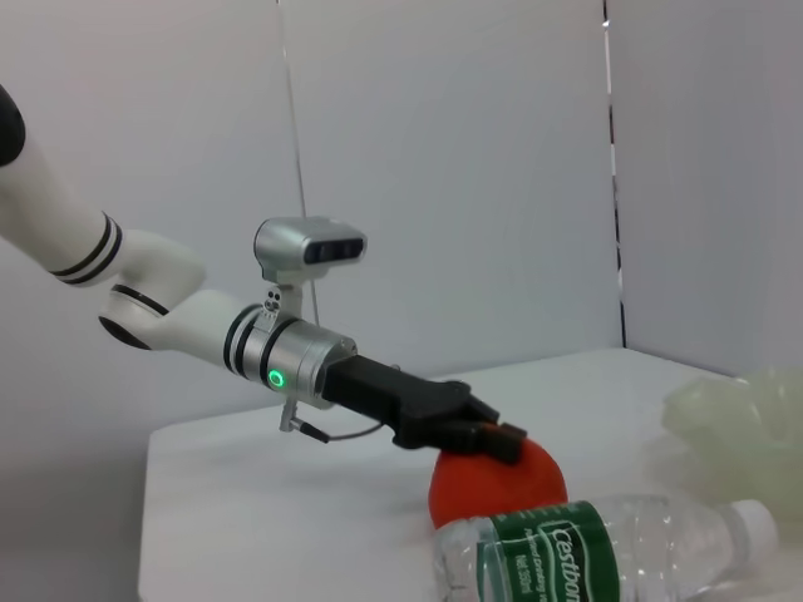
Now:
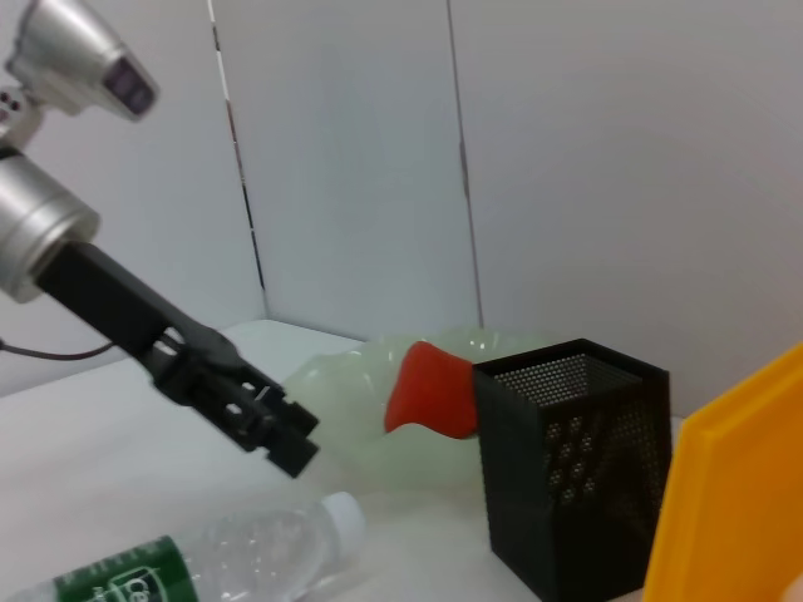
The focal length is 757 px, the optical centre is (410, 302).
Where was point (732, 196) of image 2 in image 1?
out of view
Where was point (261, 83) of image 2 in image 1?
[648, 115]
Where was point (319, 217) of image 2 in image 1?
[696, 247]
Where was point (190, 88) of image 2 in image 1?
[575, 123]
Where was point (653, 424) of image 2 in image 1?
out of view
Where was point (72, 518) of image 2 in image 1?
hidden
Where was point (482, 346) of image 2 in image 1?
out of view
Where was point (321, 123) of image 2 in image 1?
[712, 151]
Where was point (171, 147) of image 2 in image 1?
[552, 177]
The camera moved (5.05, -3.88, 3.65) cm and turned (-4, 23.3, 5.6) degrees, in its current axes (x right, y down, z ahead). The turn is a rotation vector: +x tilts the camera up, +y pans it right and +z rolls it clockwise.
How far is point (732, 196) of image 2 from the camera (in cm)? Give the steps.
Match in image 1: out of view, so can't triangulate
Depth ≈ 47.9 cm
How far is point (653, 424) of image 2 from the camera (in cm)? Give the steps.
Match in image 1: out of view, so can't triangulate
Depth ≈ 36.2 cm
